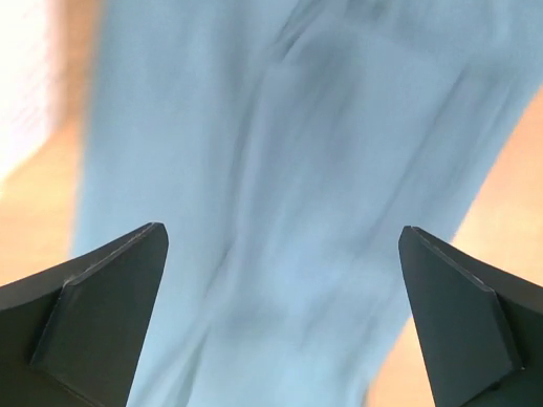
Query: How far must the fingertips go to be at the cloth at (309, 93)? I need it in millimetres. Number only.
Result: 115
